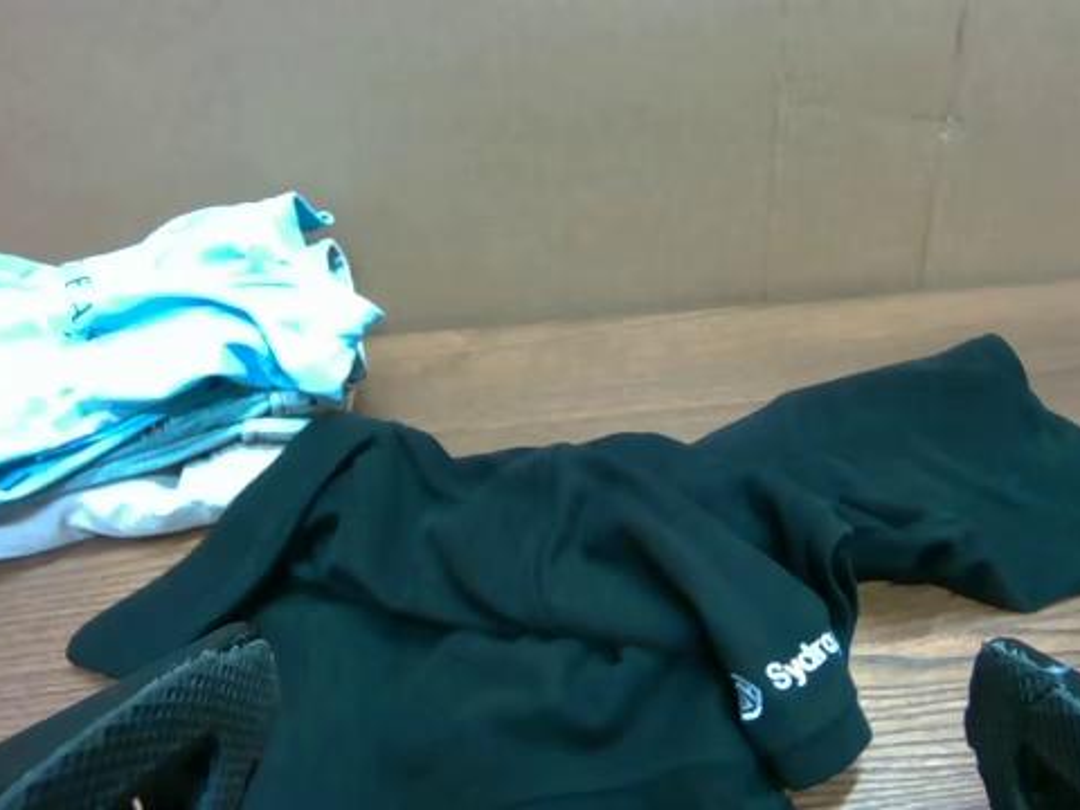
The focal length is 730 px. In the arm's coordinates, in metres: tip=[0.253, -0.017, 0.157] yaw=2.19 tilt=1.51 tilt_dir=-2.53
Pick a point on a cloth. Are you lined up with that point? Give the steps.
Cloth: pixel (66, 345)
Spot straight below the gripper: below the picture
Gap right in the picture ≈ -0.304 m
Gap up in the picture ≈ 0.290 m
Picture right, in the arm's axes = (cos(yaw), sin(yaw)) = (cos(2.19), sin(2.19)) = (-0.580, 0.814)
Picture up, in the arm's axes = (-sin(yaw), cos(yaw)) = (-0.814, -0.580)
Move = gap right * picture right + gap up * picture up = -0.304 * (-0.580, 0.814) + 0.290 * (-0.814, -0.580) = (-0.060, -0.416) m
Goal = tip + move = (0.253, -0.017) + (-0.060, -0.416) = (0.193, -0.433) m
Distance to move = sqrt((-0.060)^2 + (-0.416)^2) = 0.420 m
Lined up (within 0.02 m)? 0.420 >= 0.02, so no
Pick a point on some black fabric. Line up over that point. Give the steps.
Black fabric: pixel (520, 606)
Spot straight below the gripper: below the picture
Gap right in the picture ≈ -0.047 m
Gap up in the picture ≈ 0.160 m
Picture right, in the arm's axes = (cos(yaw), sin(yaw)) = (cos(2.19), sin(2.19)) = (-0.580, 0.814)
Picture up, in the arm's axes = (-sin(yaw), cos(yaw)) = (-0.814, -0.580)
Move = gap right * picture right + gap up * picture up = -0.047 * (-0.580, 0.814) + 0.160 * (-0.814, -0.580) = (-0.103, -0.131) m
Goal = tip + move = (0.253, -0.017) + (-0.103, -0.131) = (0.150, -0.148) m
Distance to move = sqrt((-0.103)^2 + (-0.131)^2) = 0.167 m
Already lined up (within 0.02 m)? 0.167 >= 0.02, so no
